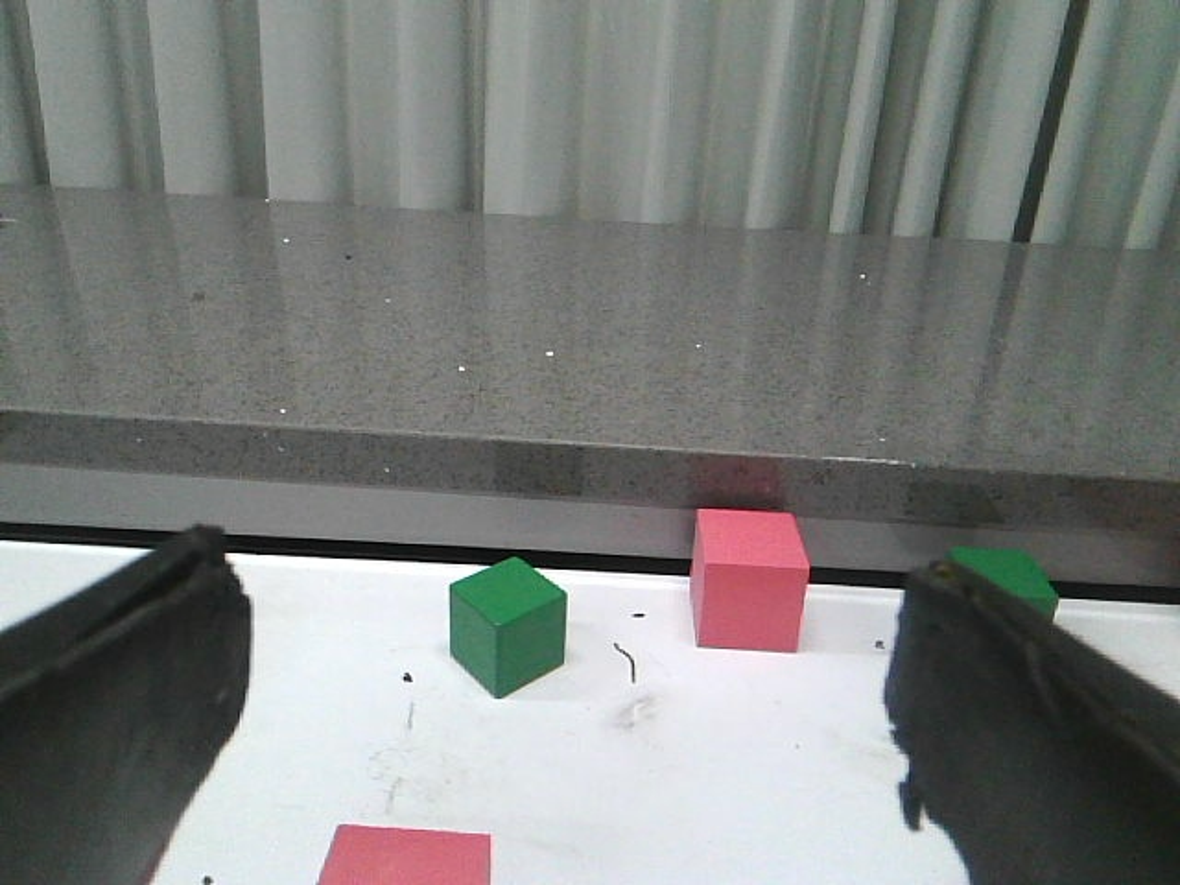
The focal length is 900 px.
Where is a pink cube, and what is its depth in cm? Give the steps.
Pixel: (751, 566)
Edges: (745, 647), (753, 511)
Size in pixels = √((753 − 745)² + (647 − 511)²) = 136 px
Real size ≈ 8.1 cm
Depth = focal length × real size ÷ size in pixels = 900 × 8.1 ÷ 136 = 53.6 cm
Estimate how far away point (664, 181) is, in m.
1.128
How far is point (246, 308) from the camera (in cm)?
76.6
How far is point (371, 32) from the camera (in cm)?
107.6
